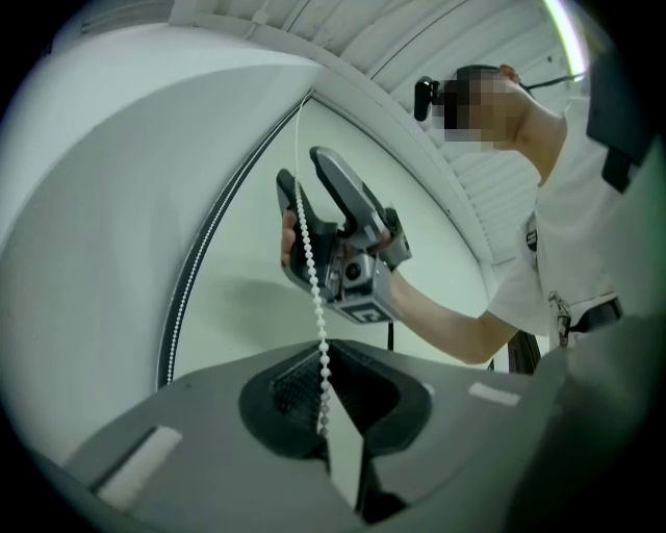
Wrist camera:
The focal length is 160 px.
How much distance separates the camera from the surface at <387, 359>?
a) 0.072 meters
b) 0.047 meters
a
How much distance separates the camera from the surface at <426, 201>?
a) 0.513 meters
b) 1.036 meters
b
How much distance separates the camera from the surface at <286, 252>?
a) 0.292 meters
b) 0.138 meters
b
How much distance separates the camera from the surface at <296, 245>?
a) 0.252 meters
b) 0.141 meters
b
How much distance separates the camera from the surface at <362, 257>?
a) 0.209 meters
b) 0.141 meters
b
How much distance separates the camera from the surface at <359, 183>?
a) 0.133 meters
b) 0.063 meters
a
